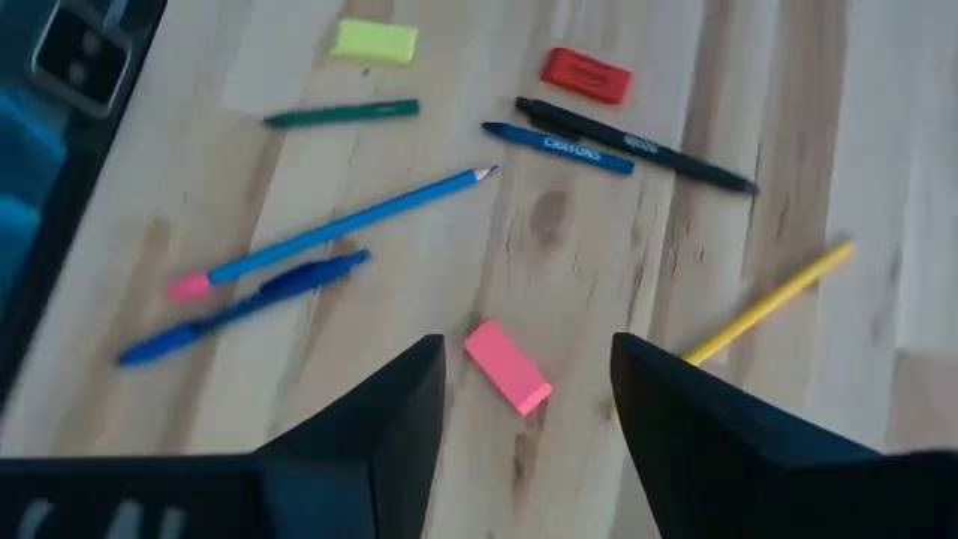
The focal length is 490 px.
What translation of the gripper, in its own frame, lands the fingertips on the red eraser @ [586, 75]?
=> 47 mm right / 64 mm up / 212 mm forward
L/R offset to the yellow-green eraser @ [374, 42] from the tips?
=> 77 mm left
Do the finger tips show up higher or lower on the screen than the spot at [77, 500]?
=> higher
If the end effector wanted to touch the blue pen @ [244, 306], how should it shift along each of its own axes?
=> 138 mm left / 50 mm down / 135 mm forward
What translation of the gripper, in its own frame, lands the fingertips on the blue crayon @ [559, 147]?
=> 29 mm right / 25 mm up / 186 mm forward
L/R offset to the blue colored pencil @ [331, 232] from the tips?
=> 95 mm left
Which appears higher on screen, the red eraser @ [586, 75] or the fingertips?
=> the red eraser @ [586, 75]
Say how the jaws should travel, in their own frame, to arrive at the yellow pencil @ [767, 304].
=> 140 mm right / 52 mm down / 143 mm forward
